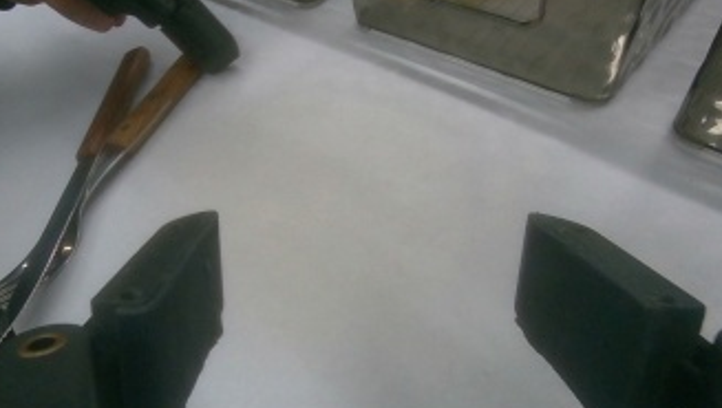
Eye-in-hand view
farther of the spot at pixel x=385, y=356 and the spot at pixel x=224, y=166: the spot at pixel x=224, y=166
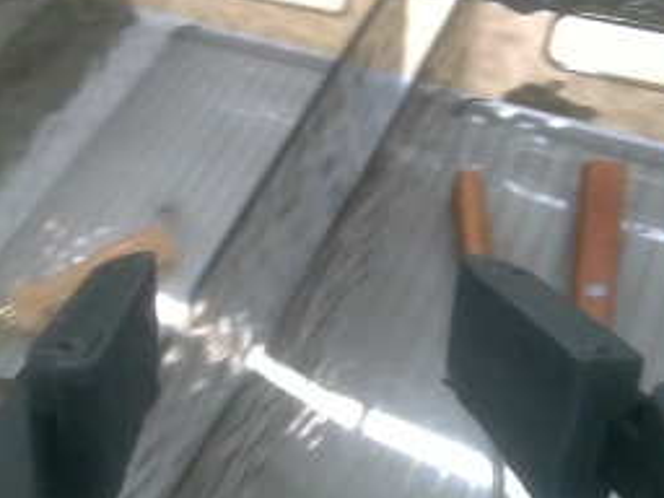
farther of the spot at pixel x=577, y=45 and the spot at pixel x=641, y=434: the spot at pixel x=577, y=45
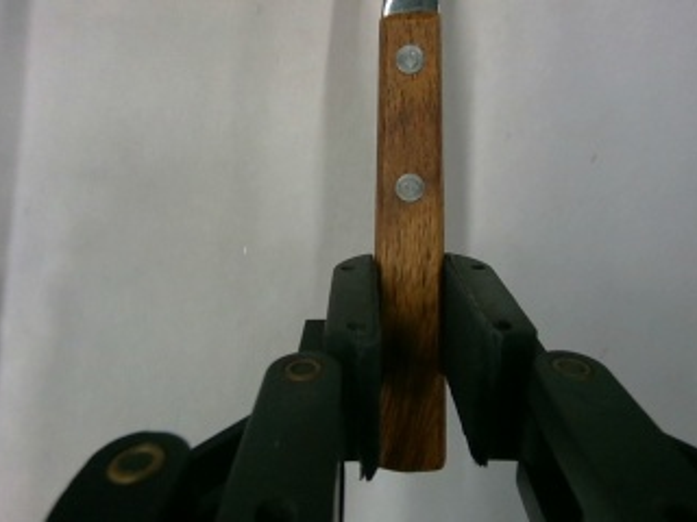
farther of the spot at pixel x=473, y=433 and the spot at pixel x=114, y=257: the spot at pixel x=114, y=257
